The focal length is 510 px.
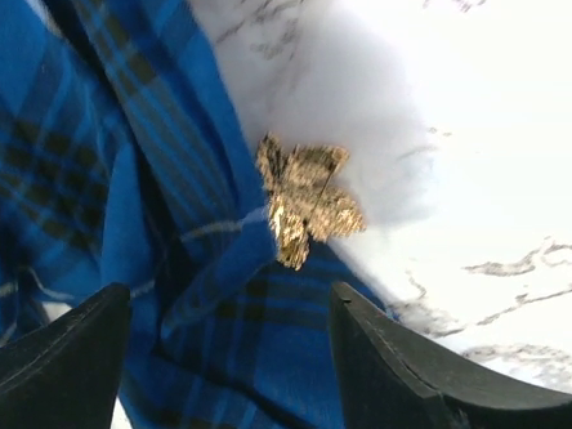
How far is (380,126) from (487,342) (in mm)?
90

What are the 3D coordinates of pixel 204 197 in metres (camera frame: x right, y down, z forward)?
(-0.025, -0.005, 0.153)

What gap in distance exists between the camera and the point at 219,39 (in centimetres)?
14.8

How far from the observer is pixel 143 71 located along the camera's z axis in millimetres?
135

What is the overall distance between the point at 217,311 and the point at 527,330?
0.356 ft

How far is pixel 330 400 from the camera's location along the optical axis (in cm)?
18.1

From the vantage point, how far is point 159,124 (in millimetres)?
142

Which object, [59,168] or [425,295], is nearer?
[59,168]

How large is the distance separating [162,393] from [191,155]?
8.4 cm

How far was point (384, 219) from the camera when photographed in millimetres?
168

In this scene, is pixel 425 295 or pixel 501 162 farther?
pixel 425 295

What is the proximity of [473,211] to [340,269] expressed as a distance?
0.05 m

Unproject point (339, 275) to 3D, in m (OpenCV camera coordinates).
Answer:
(0.018, 0.021, 0.177)

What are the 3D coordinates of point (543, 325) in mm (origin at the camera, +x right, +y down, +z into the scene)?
(88, 38, 179)

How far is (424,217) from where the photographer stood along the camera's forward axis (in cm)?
16.6

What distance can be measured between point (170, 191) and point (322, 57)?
6.0 cm

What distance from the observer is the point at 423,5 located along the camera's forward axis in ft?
0.45

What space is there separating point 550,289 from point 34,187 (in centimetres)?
17.0

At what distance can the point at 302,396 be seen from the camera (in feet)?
0.60

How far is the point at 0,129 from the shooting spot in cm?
14.0
